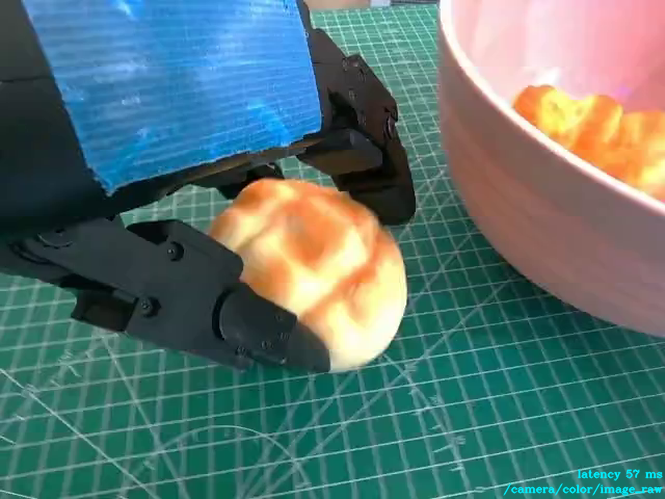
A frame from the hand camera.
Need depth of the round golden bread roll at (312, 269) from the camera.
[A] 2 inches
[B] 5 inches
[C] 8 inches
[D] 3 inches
B

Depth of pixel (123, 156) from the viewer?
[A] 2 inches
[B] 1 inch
A

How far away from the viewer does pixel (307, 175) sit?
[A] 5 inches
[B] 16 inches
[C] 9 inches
C

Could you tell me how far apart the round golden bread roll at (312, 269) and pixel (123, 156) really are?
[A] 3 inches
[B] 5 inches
A

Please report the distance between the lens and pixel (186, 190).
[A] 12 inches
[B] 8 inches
B

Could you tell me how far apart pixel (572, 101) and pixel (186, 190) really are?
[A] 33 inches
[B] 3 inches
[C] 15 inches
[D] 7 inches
D

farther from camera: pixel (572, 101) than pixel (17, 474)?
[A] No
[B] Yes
B

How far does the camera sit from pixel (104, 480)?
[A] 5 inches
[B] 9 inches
A

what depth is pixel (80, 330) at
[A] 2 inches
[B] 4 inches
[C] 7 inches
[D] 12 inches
C

